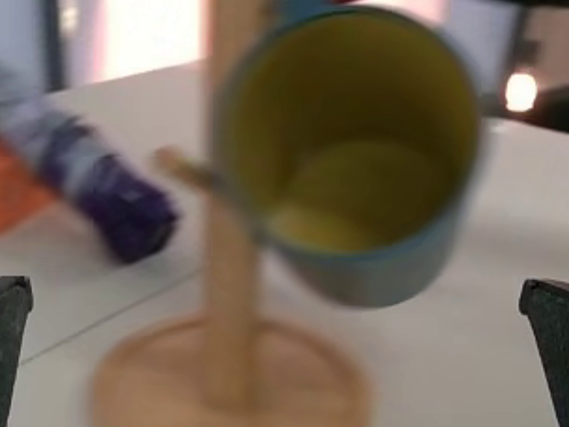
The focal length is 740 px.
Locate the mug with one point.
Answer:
(351, 153)

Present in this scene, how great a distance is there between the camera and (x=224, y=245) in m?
0.29

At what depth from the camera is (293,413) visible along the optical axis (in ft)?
1.04

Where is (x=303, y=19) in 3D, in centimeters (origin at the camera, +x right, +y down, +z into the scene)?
(0.5, -5.8, 22.6)

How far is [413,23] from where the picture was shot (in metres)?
0.22

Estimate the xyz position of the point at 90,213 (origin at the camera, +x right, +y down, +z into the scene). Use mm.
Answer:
(-119, 0, 446)

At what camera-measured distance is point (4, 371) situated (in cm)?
8.7

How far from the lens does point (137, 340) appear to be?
1.165 ft

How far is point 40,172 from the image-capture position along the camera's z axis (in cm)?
46.1

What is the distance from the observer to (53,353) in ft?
1.20

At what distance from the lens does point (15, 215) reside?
483 mm
